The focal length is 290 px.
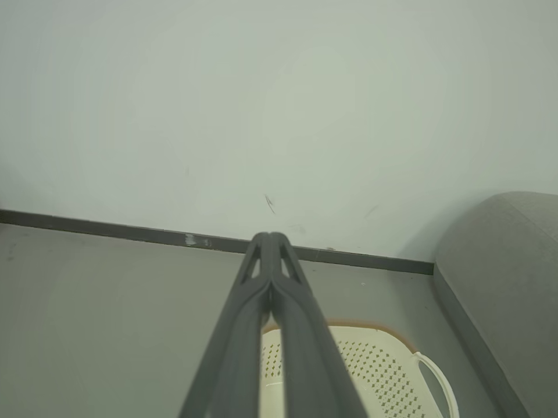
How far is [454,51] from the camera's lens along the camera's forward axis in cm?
47.5

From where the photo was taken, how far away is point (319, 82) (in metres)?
0.52

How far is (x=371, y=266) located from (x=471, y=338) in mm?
273

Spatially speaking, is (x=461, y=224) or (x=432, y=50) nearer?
(x=432, y=50)

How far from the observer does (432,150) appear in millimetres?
589

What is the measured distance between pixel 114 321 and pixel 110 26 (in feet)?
1.77

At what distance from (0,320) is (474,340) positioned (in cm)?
92.3

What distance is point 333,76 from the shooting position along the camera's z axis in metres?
0.51

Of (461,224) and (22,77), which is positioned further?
(461,224)

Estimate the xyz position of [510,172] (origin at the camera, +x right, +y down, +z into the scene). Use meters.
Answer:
(0.516, -0.081, 0.611)

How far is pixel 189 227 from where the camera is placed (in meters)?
0.73

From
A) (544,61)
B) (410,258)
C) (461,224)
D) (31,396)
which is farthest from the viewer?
(410,258)

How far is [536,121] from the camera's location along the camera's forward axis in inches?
21.26

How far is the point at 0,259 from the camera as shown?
588mm

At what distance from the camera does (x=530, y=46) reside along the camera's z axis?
0.46 metres

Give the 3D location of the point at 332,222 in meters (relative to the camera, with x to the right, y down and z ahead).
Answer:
(0.136, 0.032, 0.710)

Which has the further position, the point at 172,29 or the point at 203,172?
the point at 203,172

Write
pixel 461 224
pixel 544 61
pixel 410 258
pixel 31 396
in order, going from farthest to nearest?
pixel 410 258, pixel 461 224, pixel 544 61, pixel 31 396

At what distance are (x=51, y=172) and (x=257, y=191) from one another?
1.600ft

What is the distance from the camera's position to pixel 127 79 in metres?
0.52

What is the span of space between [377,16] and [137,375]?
0.72 meters

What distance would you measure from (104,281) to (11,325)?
0.17m

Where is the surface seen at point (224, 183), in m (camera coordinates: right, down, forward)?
(-0.123, -0.060, 0.649)
